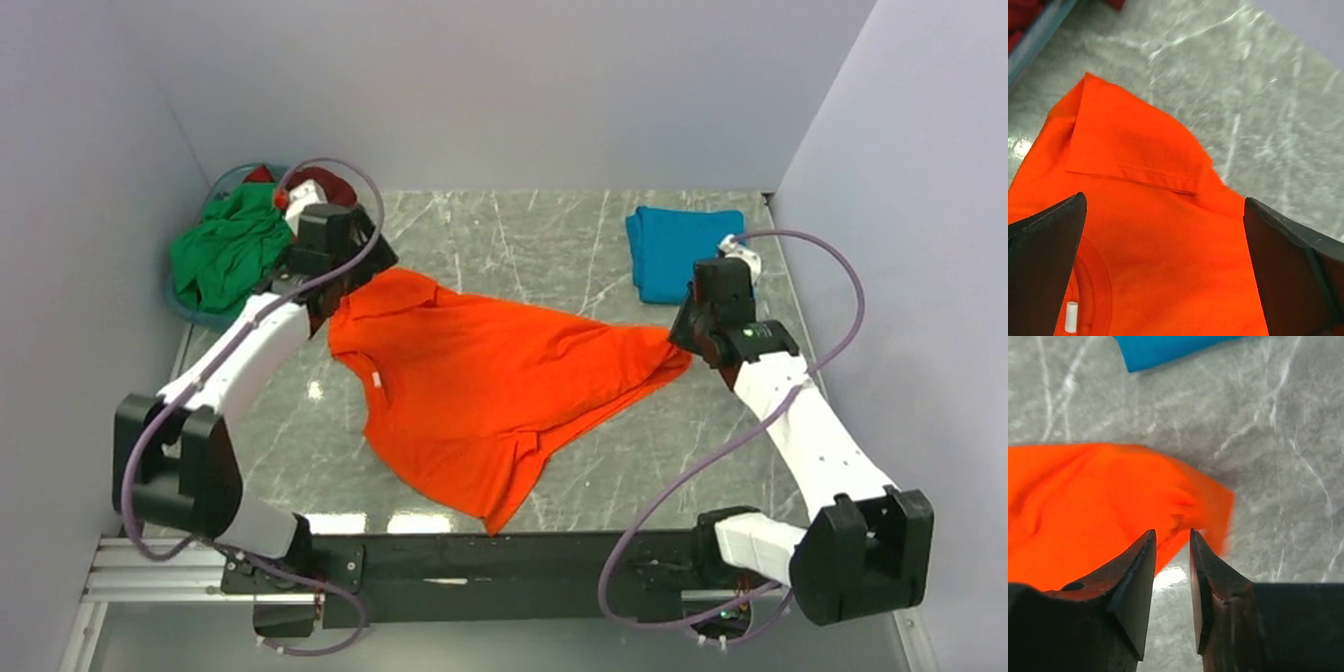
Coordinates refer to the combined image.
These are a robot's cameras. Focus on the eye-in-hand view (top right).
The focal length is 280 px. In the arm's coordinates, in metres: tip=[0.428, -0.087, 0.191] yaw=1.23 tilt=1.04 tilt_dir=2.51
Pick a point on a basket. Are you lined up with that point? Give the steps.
Basket: pixel (1008, 73)
Going straight down, the gripper lands at: (1104, 198)
Error right in the picture ~ -0.089 m
Error up in the picture ~ 0.093 m
Picture right, in the arm's axes = (cos(yaw), sin(yaw)) = (cos(1.23), sin(1.23)) = (0.334, 0.942)
Picture up, in the arm's axes = (-sin(yaw), cos(yaw)) = (-0.942, 0.334)
Move = error right * picture right + error up * picture up = -0.089 * (0.334, 0.942) + 0.093 * (-0.942, 0.334) = (-0.117, -0.053) m
Goal = tip + move = (0.428, -0.087) + (-0.117, -0.053) = (0.311, -0.140) m
Distance to move = sqrt((-0.117)**2 + (-0.053)**2) = 0.128 m
Lined up (within 0.02 m)? 0.128 >= 0.02, so no
